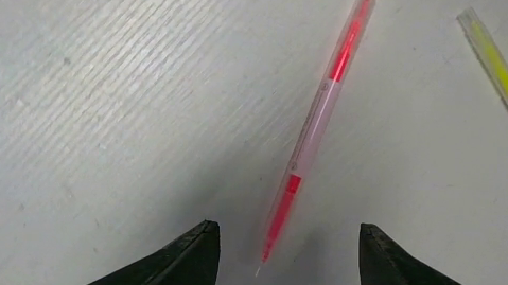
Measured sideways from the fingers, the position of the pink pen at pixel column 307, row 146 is 7 mm to the right.
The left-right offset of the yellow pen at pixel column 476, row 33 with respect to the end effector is 96 mm to the right.
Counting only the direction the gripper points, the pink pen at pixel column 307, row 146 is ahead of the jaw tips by 61 mm.
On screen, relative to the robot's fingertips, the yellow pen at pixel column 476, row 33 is higher.
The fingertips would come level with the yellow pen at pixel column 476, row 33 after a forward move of 118 mm.
